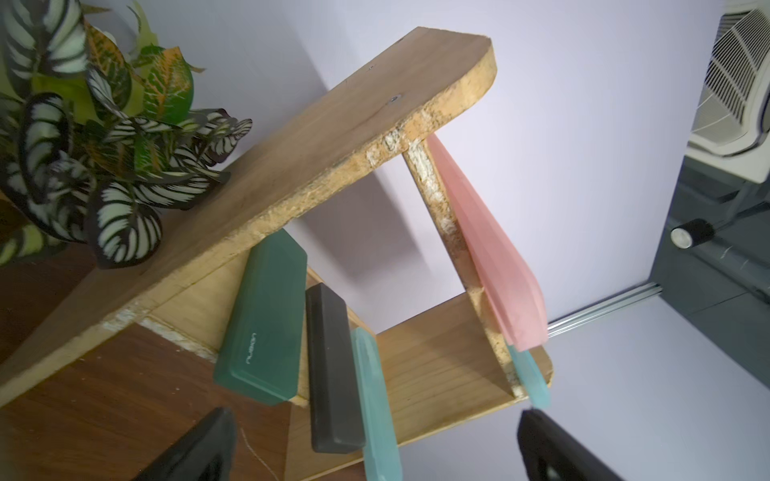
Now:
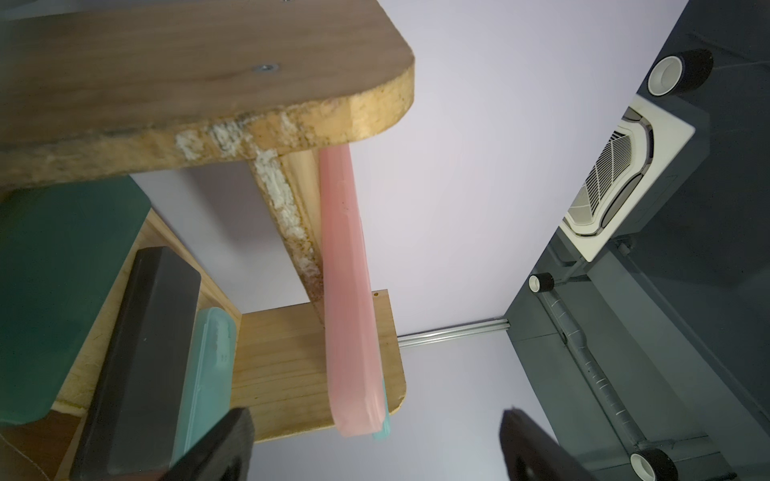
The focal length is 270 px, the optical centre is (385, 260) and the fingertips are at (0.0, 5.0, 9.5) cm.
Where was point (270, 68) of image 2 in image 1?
[396, 98]
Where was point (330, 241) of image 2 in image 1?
[456, 202]
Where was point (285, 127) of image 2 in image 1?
[424, 118]
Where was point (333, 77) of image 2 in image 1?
[441, 78]
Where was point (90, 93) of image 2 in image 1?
[307, 160]
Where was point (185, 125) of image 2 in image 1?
[370, 143]
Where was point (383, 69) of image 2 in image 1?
[471, 55]
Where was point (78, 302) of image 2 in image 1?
[292, 321]
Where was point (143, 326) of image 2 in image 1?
[325, 338]
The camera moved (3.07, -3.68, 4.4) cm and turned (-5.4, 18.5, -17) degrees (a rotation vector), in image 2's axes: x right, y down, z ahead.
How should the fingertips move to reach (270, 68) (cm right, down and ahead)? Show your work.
Same point in image 1: (396, 98)
Lens distortion: small
Without the rotation = (396, 98) rotated by (5.4, -18.5, 17) degrees = (362, 57)
Disparity in x = 362 - 270 = 92 px
Pixels from centre = 362 - 385 = -23 px
Depth = (focal length × move right - pixels from centre × move ahead) / disparity = (270 × 3.07 - (-23) × 4.4) / 92 = (828.9 - (-101.2)) / 92 = 930.1 / 92 = 10.1 cm
Right of the camera ≈ -4.3 cm
Down from the camera ≈ -6.7 cm
Offset = (right, down, depth) - fingertips = (-4.3, -6.7, 10.1) - (0.0, 5.0, 9.5) = (-4.3, -11.7, 0.6) cm
Between the fingers? no
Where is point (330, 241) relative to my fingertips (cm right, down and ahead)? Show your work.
Same point in image 1: (456, 202)
Lens distortion: small
Without the rotation = (456, 202) rotated by (5.4, -18.5, 17) degrees = (386, 188)
Disparity in x = 386 - 330 = 56 px
Pixels from centre = 386 - 385 = 1 px
Depth = (focal length × move right - pixels from centre × move ahead) / disparity = (270 × 3.07 - 1 × 4.4) / 56 = (828.9 - 4.4) / 56 = 824.5 / 56 = 14.7 cm
Right of the camera = (x - centre x) × depth / focal length = (330 - 385) × 14.7 / 270 = -3.0 cm
Down from the camera = (y - centre y) × depth / focal length = (241 - 260) × 14.7 / 270 = -1.0 cm
Offset = (right, down, depth) - fingertips = (-3.0, -1.0, 14.7) - (0.0, 5.0, 9.5) = (-3.0, -6.0, 5.2) cm
Between the fingers? no
